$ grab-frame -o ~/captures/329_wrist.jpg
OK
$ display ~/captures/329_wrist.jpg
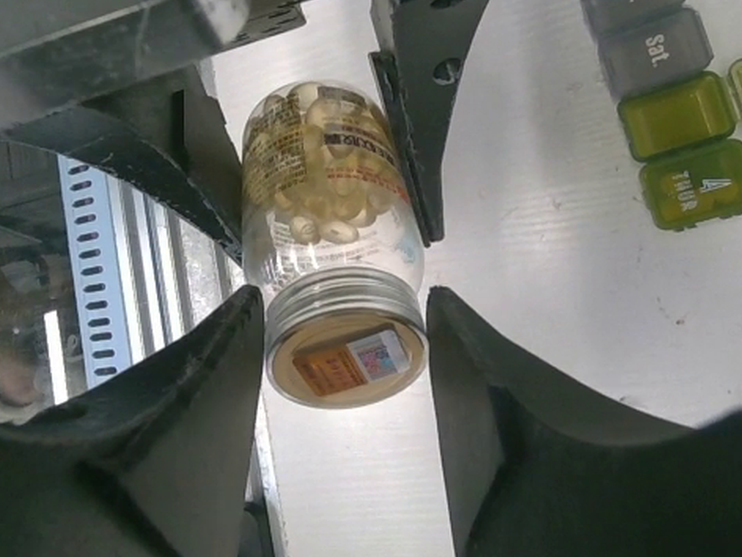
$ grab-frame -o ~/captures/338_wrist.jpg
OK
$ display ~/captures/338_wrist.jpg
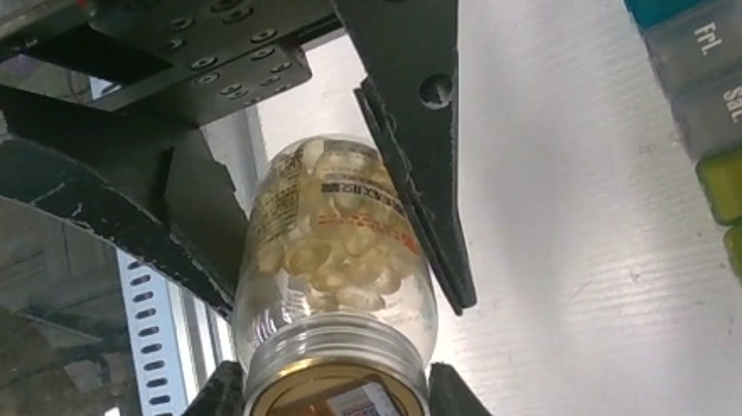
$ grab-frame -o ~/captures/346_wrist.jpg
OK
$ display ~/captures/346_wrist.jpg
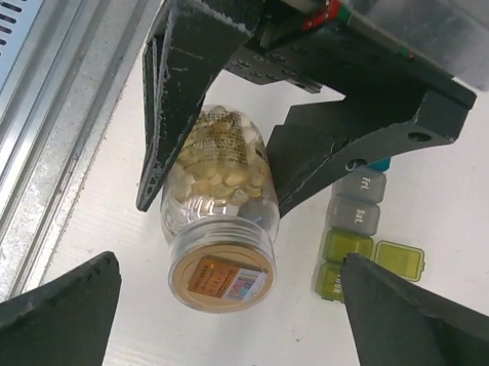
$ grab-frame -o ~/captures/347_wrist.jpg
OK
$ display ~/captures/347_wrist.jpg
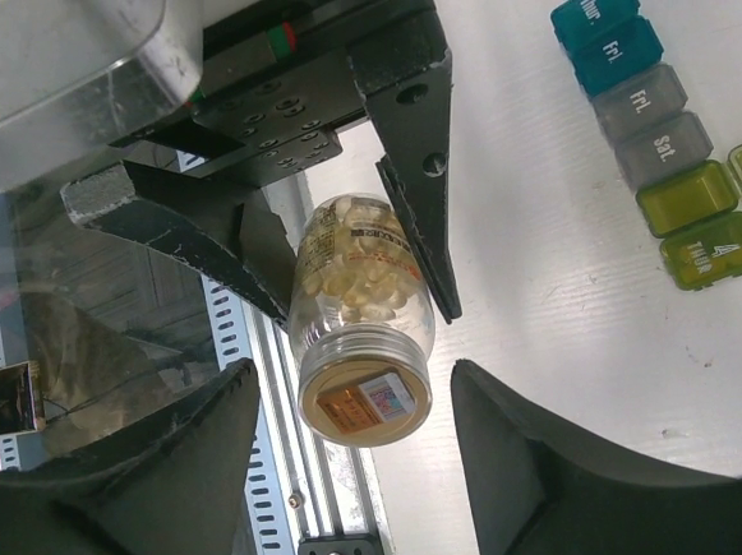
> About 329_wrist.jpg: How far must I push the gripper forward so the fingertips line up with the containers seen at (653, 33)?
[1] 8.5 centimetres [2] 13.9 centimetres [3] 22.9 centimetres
2
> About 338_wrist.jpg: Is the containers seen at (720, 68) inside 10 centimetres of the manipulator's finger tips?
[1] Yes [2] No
2
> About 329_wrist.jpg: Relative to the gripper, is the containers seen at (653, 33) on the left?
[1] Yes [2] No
2
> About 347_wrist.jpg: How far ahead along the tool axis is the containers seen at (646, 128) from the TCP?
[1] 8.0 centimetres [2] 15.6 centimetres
2
